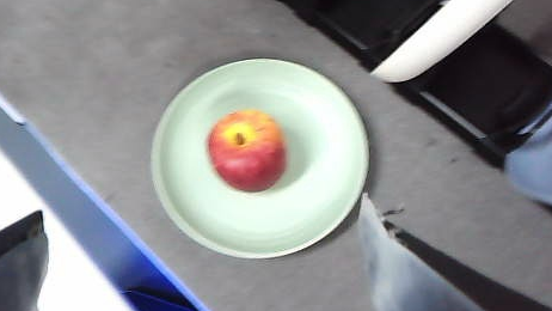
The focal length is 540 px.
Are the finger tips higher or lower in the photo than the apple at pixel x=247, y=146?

Lower.

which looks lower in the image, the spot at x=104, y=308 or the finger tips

The spot at x=104, y=308.

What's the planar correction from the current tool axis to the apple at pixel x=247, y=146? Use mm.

Right 35 millimeters; down 115 millimeters.

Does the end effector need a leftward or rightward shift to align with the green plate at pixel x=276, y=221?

Right.

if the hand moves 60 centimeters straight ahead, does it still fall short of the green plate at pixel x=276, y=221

No.

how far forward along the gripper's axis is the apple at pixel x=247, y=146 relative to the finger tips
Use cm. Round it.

31 centimeters.

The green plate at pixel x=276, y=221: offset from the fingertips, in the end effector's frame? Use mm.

Right 64 millimeters; down 193 millimeters; forward 313 millimeters.

